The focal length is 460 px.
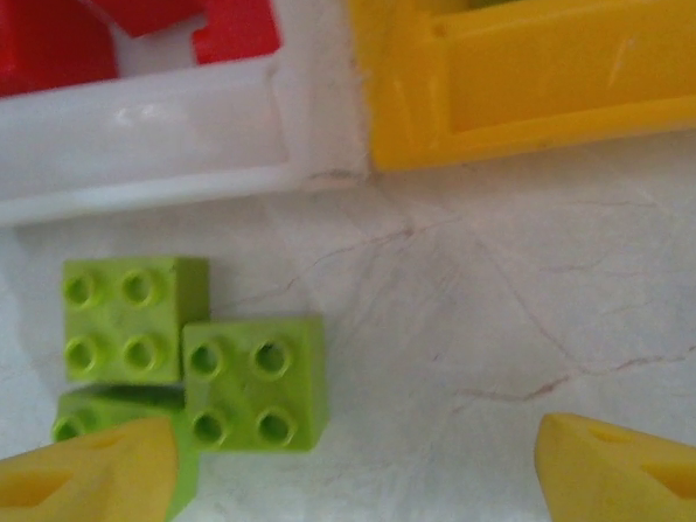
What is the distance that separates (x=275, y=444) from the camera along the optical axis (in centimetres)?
10.4

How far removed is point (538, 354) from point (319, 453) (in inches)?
2.55

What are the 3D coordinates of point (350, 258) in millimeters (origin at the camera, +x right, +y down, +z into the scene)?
(1, -1, 126)

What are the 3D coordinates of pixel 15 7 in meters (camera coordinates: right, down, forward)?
(-0.070, -0.054, 0.097)

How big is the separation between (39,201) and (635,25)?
0.12 m

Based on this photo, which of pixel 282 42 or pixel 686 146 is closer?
pixel 282 42

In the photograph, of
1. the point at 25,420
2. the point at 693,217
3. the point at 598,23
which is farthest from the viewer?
the point at 25,420

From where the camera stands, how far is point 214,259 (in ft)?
0.43

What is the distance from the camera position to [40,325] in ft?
0.46

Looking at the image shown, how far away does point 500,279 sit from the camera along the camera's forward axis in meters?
0.12

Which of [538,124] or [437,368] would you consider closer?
[538,124]

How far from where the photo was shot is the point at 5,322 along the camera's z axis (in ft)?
0.46

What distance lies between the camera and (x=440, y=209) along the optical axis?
12.2 cm

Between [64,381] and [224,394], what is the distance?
6.4 centimetres

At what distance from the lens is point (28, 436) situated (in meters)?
0.14

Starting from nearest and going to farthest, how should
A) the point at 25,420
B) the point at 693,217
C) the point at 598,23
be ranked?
the point at 598,23, the point at 693,217, the point at 25,420

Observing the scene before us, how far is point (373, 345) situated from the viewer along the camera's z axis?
0.408ft

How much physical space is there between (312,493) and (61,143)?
10.6 cm

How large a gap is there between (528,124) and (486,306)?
0.168ft

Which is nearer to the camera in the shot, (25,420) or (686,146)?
(686,146)

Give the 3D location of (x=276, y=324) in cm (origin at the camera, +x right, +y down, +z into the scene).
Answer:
(-1.7, 1.5, 10.7)

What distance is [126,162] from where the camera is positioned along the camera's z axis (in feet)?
0.31

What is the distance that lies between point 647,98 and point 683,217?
0.156ft
